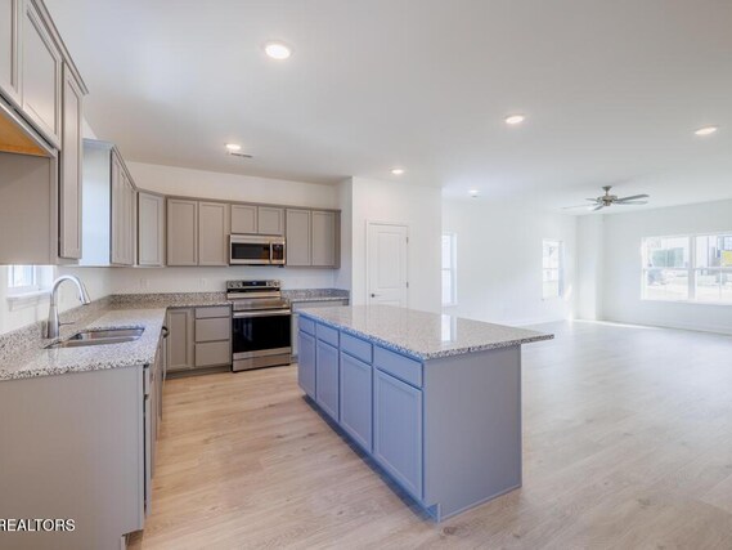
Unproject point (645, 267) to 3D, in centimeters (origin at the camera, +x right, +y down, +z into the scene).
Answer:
(644, -18, 826)

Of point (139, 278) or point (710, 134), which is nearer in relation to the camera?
point (710, 134)

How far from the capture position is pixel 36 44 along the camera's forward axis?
1404 mm

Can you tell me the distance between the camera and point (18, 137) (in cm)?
139

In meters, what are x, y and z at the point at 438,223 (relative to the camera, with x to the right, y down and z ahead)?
(1.21, -0.86, 6.02)

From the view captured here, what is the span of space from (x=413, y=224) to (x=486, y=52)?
3.60 meters

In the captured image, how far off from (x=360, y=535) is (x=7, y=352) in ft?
6.44

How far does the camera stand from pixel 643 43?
2.11m

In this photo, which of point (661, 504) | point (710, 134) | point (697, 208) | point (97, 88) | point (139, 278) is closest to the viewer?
point (661, 504)

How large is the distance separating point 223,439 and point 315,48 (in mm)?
2827

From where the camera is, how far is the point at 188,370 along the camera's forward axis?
442 centimetres

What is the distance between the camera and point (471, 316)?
756 centimetres

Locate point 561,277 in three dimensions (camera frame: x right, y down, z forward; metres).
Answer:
(4.88, 0.06, 8.96)

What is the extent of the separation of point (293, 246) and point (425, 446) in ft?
12.5

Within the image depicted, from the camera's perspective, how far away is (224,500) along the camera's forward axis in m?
2.08

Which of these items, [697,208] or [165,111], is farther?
[697,208]

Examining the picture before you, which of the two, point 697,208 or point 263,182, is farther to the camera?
point 697,208

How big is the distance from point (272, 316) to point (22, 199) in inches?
127

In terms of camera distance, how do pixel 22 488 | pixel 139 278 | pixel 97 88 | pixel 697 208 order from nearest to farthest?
1. pixel 22 488
2. pixel 97 88
3. pixel 139 278
4. pixel 697 208

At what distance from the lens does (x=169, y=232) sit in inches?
174

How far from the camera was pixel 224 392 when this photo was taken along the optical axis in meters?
3.85

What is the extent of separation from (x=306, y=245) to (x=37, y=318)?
330 centimetres

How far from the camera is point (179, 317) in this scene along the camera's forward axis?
431 cm
